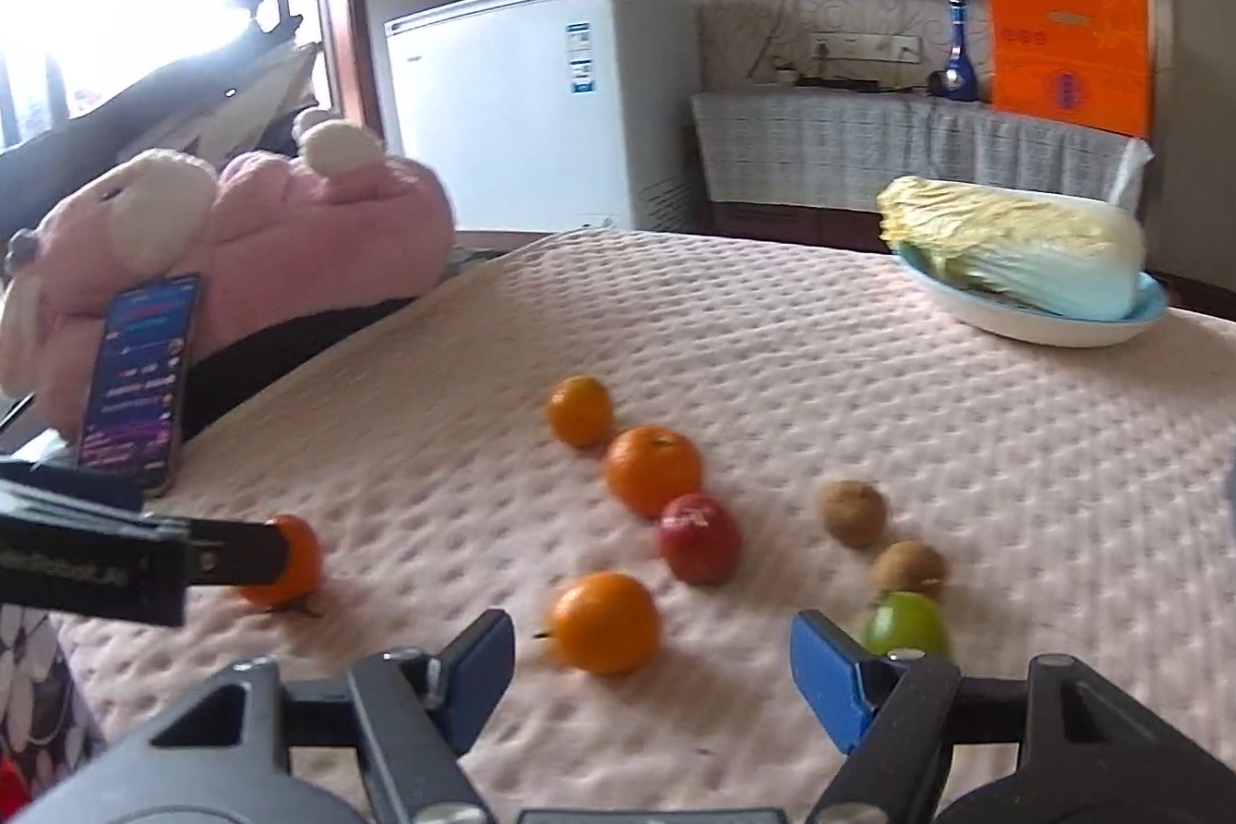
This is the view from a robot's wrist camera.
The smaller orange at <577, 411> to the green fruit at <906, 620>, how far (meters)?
About 0.177 m, straight-line.
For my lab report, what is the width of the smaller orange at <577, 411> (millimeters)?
I'd estimate 30 mm.
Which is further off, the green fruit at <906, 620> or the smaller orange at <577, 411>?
The smaller orange, by depth.
